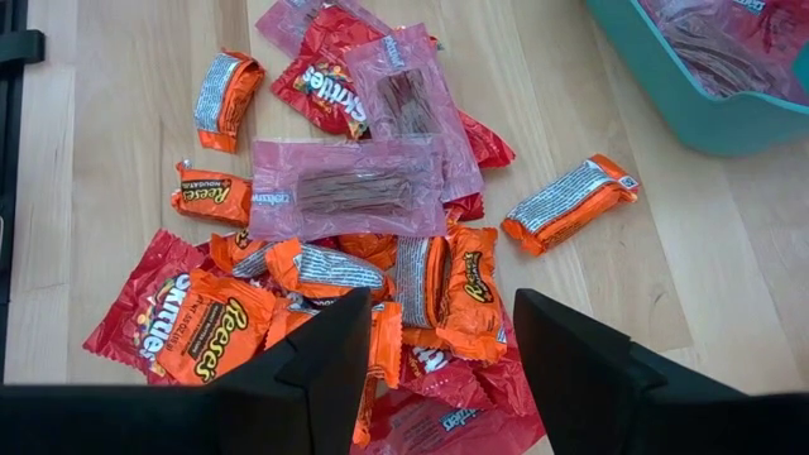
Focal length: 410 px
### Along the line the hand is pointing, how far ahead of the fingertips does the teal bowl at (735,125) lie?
4.2 in

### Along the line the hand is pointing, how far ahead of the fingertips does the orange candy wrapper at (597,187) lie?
4.8 in

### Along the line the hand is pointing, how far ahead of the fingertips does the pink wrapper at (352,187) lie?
5.1 in

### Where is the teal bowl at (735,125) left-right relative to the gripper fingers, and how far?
5.9 in to the right

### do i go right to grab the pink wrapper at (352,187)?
no

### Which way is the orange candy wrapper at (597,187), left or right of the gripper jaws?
right

